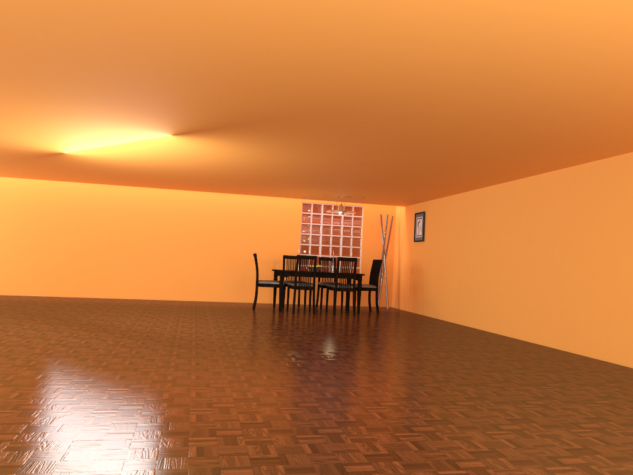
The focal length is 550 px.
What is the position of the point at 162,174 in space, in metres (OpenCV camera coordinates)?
(-1.93, -0.79, 6.87)

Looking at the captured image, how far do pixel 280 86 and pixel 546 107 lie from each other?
1.62 m

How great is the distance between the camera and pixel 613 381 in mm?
3688

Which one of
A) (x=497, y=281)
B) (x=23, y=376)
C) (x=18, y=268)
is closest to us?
(x=23, y=376)

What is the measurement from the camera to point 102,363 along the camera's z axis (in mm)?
3466

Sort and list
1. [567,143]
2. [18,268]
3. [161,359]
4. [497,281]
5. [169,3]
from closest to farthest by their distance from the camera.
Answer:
[169,3] → [161,359] → [567,143] → [497,281] → [18,268]

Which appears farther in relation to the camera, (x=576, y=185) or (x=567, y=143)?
(x=576, y=185)

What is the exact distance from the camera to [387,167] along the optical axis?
18.4 ft

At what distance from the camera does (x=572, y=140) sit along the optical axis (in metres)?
4.13

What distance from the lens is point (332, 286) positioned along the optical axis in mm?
7708

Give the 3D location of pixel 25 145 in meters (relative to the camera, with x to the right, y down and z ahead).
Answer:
(-2.86, -0.90, 5.38)

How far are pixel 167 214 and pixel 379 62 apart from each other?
21.6 ft

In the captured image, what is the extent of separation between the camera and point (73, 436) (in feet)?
6.83

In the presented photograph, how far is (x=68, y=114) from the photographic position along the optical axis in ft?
13.3

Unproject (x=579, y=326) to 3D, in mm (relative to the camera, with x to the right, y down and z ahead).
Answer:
(2349, 798, 4895)

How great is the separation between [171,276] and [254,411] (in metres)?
6.49

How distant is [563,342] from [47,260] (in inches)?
282

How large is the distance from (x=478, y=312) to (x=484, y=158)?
2403mm

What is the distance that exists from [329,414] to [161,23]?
1.92m

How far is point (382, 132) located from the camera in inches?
164

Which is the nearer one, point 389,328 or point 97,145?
point 97,145

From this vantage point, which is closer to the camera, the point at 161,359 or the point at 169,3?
the point at 169,3

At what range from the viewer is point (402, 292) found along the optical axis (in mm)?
9046
